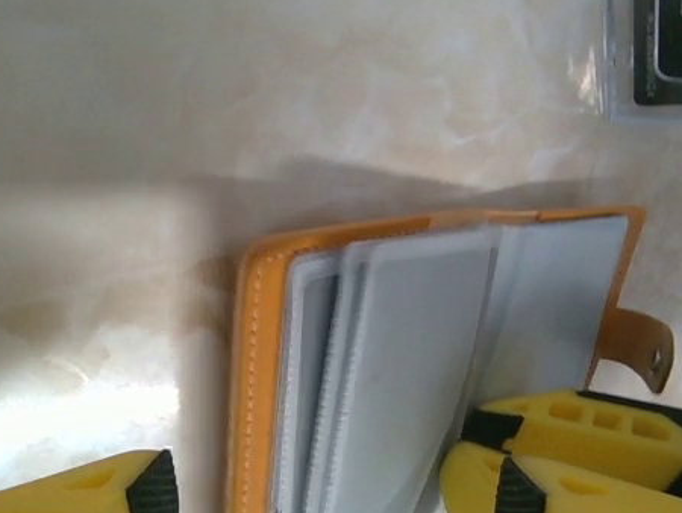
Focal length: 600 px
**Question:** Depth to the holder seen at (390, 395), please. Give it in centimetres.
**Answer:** 14.3

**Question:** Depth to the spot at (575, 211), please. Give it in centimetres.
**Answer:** 18.7

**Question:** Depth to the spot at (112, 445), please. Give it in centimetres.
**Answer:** 12.1

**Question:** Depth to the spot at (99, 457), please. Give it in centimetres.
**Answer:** 12.0

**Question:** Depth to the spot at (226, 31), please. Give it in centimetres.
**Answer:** 11.3

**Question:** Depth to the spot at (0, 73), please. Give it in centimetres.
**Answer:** 9.2

